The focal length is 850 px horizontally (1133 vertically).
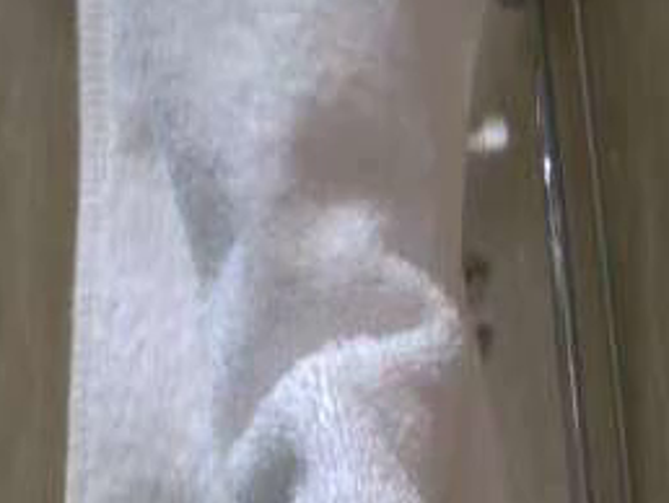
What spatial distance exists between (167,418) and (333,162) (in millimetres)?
65

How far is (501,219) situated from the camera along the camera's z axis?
118.9 cm

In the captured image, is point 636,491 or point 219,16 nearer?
point 219,16

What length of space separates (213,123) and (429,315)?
68mm

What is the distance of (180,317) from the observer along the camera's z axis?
0.735 ft

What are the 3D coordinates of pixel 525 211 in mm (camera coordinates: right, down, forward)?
(254, -40, 1153)

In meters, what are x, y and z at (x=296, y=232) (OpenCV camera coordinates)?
(-0.010, -0.004, 0.213)

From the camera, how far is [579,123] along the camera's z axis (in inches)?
42.40

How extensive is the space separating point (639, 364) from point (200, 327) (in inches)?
33.55

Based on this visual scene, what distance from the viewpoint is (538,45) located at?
1122 mm

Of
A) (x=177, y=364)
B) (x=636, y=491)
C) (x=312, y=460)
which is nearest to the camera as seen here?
(x=312, y=460)

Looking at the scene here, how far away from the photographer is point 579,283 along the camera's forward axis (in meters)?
1.046

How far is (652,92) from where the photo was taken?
100.9 centimetres

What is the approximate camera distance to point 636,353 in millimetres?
984

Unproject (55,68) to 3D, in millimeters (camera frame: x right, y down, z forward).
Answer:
(-357, -175, 1077)

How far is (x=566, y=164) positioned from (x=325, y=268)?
91.7 cm

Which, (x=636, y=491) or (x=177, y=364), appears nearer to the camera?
(x=177, y=364)

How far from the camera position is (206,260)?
0.223m

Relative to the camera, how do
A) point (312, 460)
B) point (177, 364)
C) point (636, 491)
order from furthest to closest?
point (636, 491), point (177, 364), point (312, 460)

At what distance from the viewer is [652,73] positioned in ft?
3.315

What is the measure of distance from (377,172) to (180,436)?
0.235 feet

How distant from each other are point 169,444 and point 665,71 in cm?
90.7
